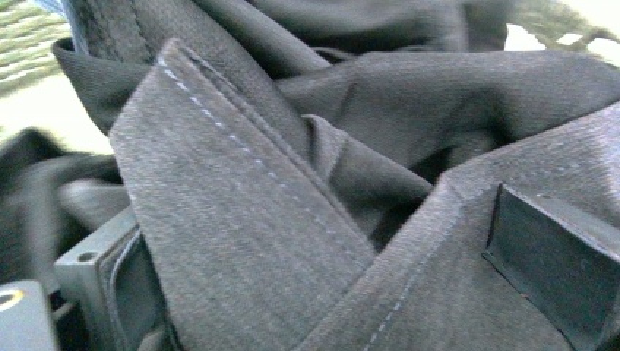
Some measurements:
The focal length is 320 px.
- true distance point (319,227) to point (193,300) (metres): 0.035
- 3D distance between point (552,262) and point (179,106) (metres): 0.094
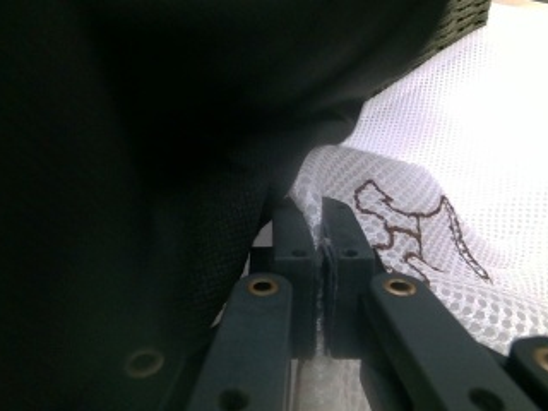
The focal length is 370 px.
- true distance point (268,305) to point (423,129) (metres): 0.257
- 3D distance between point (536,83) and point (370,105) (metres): 0.124
